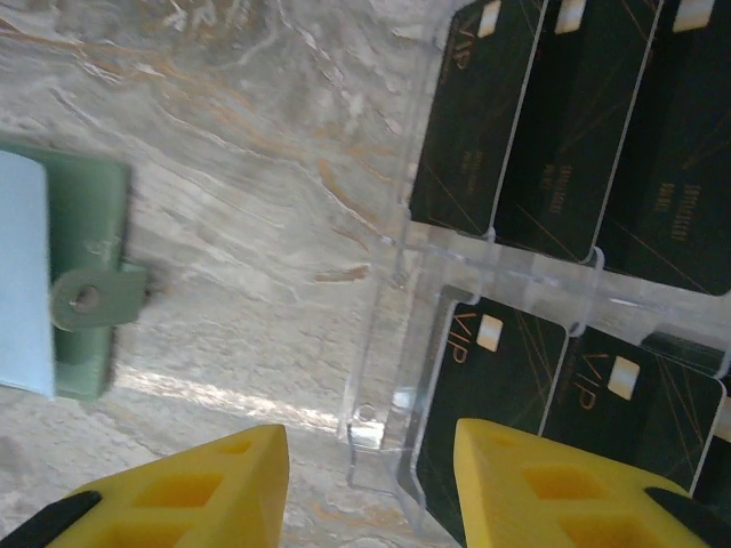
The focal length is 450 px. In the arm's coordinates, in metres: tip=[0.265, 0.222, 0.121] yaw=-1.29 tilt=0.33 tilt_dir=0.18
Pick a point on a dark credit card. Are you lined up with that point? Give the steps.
Dark credit card: pixel (666, 227)
Where the gripper would land: (361, 328)
Gap right in the picture ≈ 0.082 m
Gap up in the picture ≈ 0.044 m
Picture right, in the arm's axes = (cos(yaw), sin(yaw)) = (cos(-1.29), sin(-1.29)) = (0.277, -0.961)
Picture up, in the arm's axes = (-sin(yaw), cos(yaw)) = (0.961, 0.277)
Move = gap right · picture right + gap up · picture up = 0.082 · (0.277, -0.961) + 0.044 · (0.961, 0.277) = (0.065, -0.067) m
Target = tip + move = (0.265, 0.222) + (0.065, -0.067) = (0.330, 0.155) m
Length of the move = √(0.065² + (-0.067)²) = 0.093 m
Lined up (within 0.02 m)? 0.093 ≥ 0.02, so no
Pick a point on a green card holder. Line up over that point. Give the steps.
Green card holder: pixel (97, 290)
Where the gripper would land: (361, 328)
Gap right in the picture ≈ -0.102 m
Gap up in the picture ≈ 0.023 m
Picture right, in the arm's axes = (cos(yaw), sin(yaw)) = (cos(-1.29), sin(-1.29)) = (0.277, -0.961)
Picture up, in the arm's axes = (-sin(yaw), cos(yaw)) = (0.961, 0.277)
Move = gap right · picture right + gap up · picture up = -0.102 · (0.277, -0.961) + 0.023 · (0.961, 0.277) = (-0.006, 0.104) m
Target = tip + move = (0.265, 0.222) + (-0.006, 0.104) = (0.259, 0.326) m
Length of the move = √((-0.006)² + 0.104²) = 0.104 m
Lined up to begin with (within 0.02 m)? 0.104 ≥ 0.02, so no
